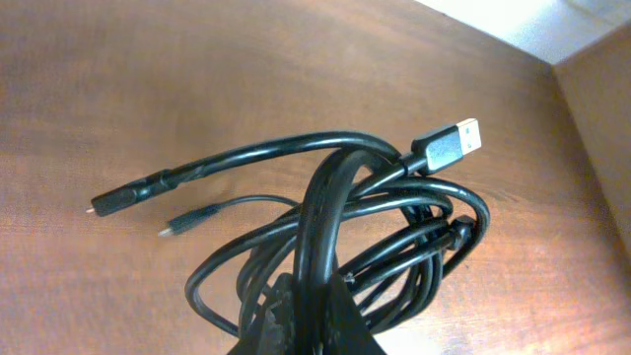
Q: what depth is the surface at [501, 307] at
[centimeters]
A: 46.4 cm.
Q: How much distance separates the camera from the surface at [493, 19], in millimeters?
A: 720 mm.
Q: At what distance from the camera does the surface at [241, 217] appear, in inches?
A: 12.8 in.
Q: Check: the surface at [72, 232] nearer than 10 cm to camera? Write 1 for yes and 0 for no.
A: 0
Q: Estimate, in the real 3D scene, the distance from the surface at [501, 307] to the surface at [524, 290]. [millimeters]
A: 69 mm.
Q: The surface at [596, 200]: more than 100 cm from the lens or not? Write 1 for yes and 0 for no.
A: 0
